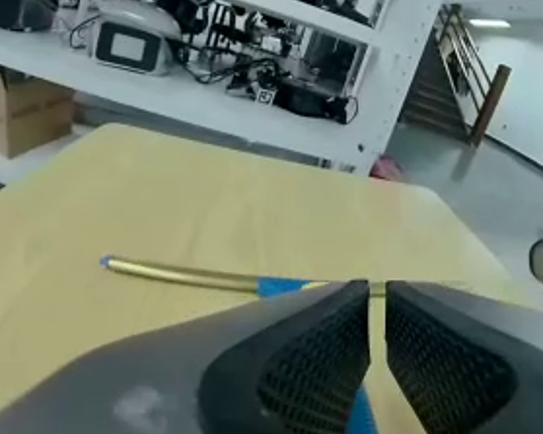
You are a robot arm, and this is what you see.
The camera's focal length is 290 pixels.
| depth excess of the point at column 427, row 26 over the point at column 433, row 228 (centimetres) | 29.7 |
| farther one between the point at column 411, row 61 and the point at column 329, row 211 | point at column 411, row 61 |
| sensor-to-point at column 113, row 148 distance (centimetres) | 41.8 |
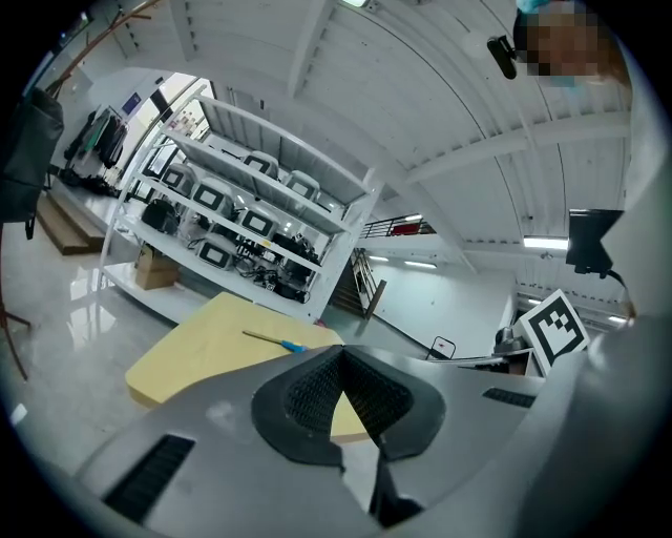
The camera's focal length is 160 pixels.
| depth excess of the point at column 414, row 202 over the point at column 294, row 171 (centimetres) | 110.7 |
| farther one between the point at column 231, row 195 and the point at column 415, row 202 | point at column 415, row 202 |
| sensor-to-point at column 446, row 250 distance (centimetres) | 347.1 |
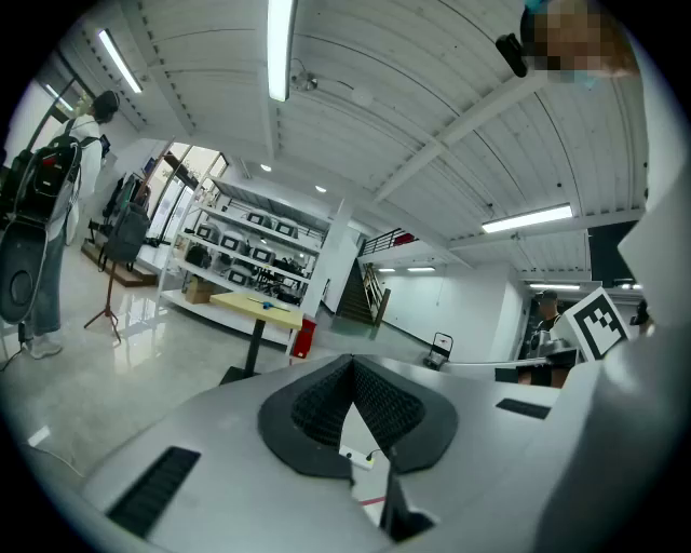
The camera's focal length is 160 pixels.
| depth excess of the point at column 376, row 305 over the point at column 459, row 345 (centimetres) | 221.5 |
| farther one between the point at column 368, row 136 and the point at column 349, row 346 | point at column 349, row 346 |
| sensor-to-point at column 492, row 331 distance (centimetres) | 283.5 |
